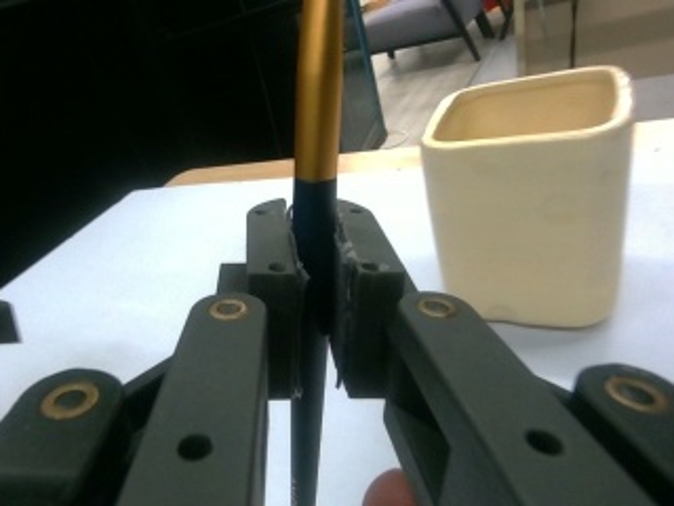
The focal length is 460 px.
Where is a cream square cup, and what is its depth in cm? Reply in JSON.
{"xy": [525, 138], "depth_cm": 18.9}
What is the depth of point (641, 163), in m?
0.341
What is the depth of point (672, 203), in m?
0.293
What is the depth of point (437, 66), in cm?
312.8
